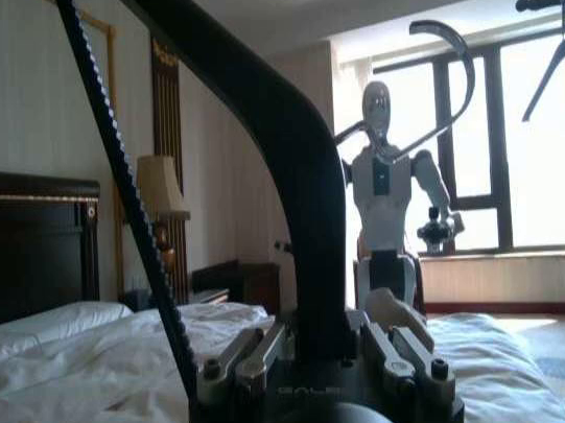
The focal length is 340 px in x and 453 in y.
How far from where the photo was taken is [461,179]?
4.024 metres

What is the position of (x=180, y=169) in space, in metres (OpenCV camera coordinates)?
(-0.854, -0.263, 2.876)

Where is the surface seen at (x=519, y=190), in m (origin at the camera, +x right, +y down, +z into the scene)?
(2.749, -0.183, 3.787)

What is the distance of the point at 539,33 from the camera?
3.687m

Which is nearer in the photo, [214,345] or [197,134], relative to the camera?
[214,345]

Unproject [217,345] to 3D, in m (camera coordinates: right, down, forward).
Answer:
(-0.240, 0.374, 1.276)

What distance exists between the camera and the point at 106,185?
2189 mm

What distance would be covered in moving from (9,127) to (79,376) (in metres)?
1.254

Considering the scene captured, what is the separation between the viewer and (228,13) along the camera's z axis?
3.272 meters

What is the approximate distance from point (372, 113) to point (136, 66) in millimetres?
1769

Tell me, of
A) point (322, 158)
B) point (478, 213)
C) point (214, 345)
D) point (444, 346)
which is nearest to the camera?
point (322, 158)

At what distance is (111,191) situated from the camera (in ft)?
7.363

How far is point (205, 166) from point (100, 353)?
2290 millimetres

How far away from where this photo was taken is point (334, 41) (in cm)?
342.9

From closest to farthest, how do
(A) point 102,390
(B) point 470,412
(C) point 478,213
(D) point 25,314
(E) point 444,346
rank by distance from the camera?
(B) point 470,412 < (A) point 102,390 < (E) point 444,346 < (D) point 25,314 < (C) point 478,213

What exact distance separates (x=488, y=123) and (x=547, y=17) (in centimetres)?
98.9

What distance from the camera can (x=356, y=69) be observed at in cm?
425.4

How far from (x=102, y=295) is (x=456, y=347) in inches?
78.08

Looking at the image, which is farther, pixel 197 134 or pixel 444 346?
pixel 197 134

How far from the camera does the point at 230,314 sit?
1532 mm

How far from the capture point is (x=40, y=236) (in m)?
1.772

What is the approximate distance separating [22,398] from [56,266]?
119.4cm

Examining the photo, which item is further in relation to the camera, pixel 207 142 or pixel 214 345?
pixel 207 142
